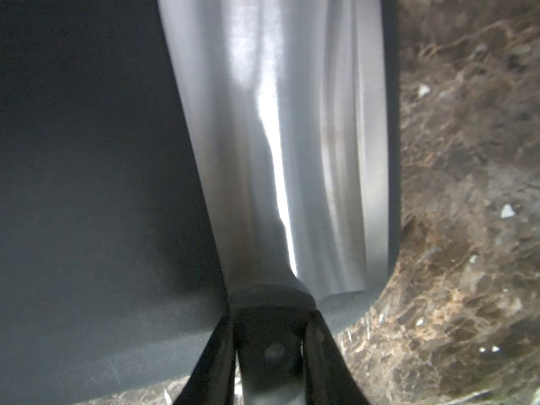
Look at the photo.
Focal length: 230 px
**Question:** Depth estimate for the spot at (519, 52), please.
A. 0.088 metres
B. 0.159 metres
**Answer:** A. 0.088 metres

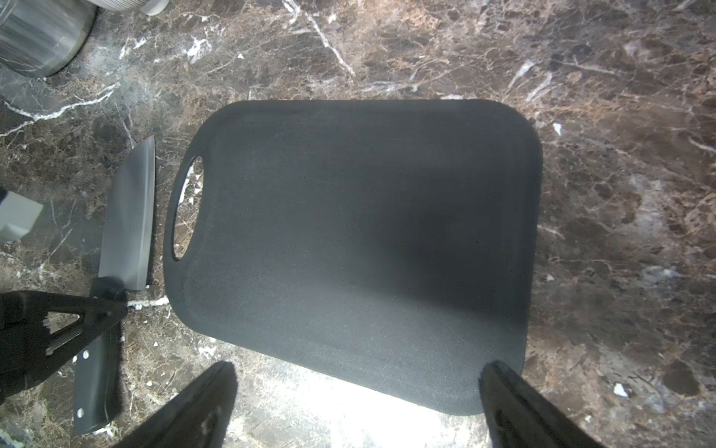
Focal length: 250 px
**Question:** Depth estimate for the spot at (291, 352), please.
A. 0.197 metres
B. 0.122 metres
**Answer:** A. 0.197 metres

